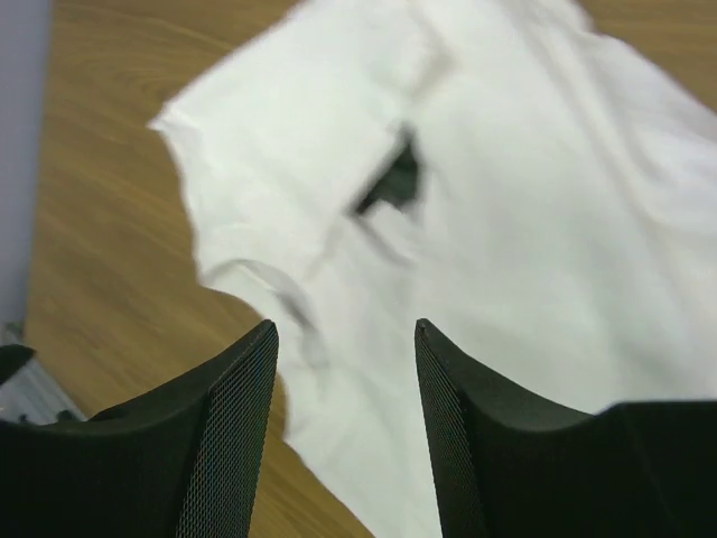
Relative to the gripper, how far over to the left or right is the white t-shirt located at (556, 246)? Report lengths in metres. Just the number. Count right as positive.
0.106

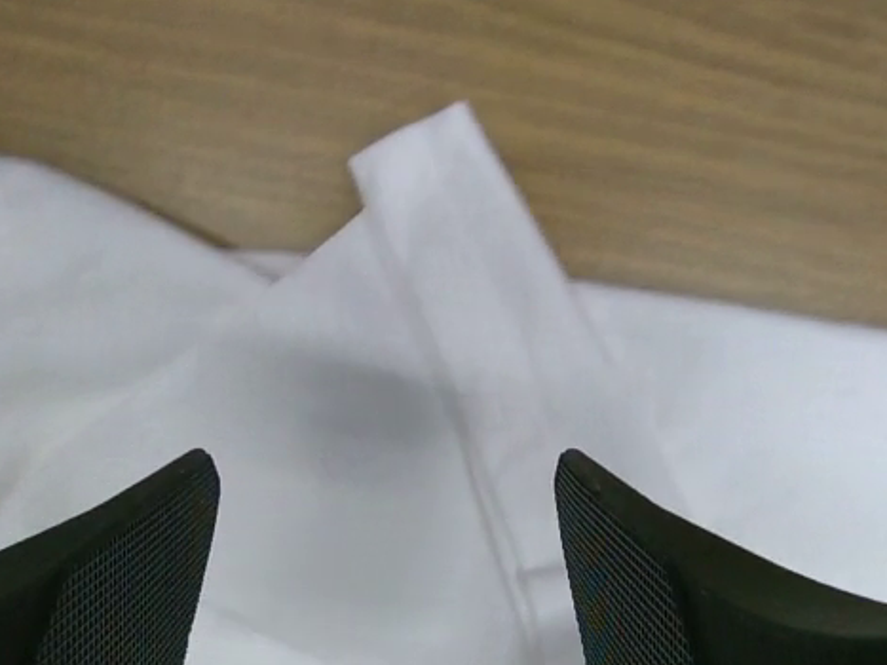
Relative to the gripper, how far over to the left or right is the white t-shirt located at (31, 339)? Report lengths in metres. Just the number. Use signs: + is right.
-0.097

